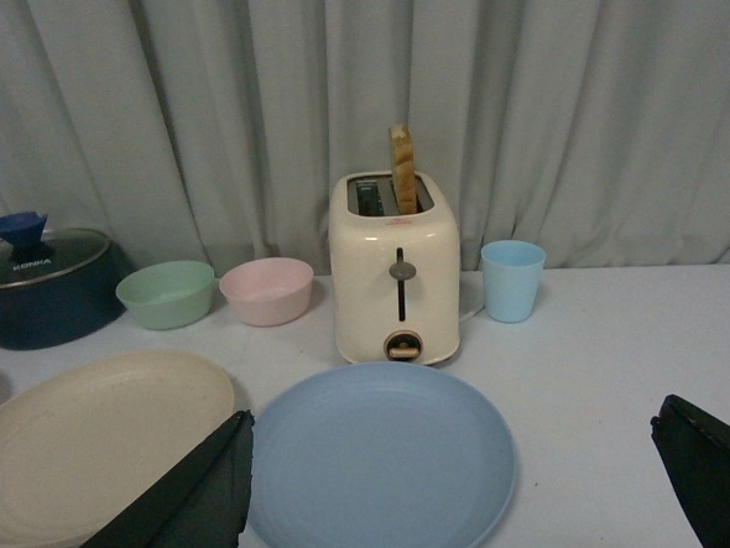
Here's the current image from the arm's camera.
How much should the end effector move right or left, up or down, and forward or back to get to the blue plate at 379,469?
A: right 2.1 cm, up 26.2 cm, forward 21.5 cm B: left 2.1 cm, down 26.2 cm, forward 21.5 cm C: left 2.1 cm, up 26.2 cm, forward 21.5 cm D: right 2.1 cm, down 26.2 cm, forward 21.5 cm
B
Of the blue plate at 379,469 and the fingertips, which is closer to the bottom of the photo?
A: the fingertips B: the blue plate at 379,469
B
